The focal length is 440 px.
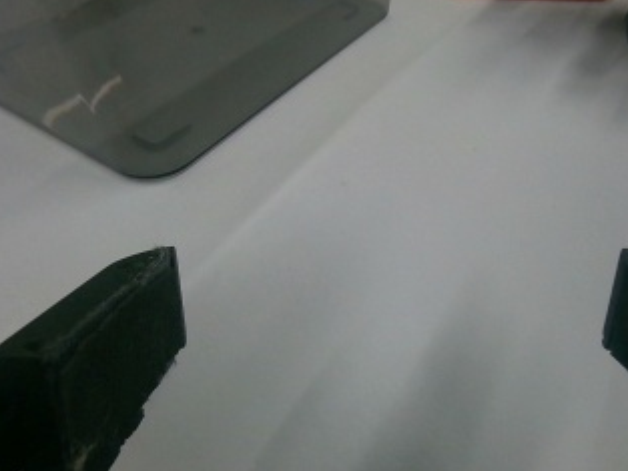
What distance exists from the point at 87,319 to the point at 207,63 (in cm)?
22.5

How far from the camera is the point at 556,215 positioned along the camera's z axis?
0.628 feet

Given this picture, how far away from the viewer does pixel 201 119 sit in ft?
0.734

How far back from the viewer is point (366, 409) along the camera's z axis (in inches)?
5.51

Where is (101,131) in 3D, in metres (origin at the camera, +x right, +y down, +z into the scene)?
(-0.100, -0.049, 0.215)

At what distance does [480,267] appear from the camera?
0.174 metres

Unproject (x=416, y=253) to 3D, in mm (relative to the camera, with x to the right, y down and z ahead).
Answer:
(43, 7, 178)

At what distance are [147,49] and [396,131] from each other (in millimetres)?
155

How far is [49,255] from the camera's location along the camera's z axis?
17.5cm

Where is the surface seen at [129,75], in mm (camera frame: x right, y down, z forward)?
(-99, -87, 246)

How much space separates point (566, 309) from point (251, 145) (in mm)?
158

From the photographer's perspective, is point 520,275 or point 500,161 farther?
point 500,161

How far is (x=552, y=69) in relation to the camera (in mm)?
269

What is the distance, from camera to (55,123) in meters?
0.218

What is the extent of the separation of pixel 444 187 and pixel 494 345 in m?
0.080

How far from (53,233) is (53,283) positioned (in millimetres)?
24

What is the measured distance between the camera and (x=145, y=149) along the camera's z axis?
208 millimetres

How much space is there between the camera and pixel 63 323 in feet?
0.206

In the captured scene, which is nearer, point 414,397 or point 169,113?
point 414,397

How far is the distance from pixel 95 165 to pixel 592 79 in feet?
0.955

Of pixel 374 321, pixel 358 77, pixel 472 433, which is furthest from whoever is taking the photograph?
pixel 358 77

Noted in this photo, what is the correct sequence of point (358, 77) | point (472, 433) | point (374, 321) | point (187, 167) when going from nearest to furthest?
point (472, 433)
point (374, 321)
point (187, 167)
point (358, 77)

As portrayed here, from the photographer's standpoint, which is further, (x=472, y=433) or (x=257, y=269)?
(x=257, y=269)
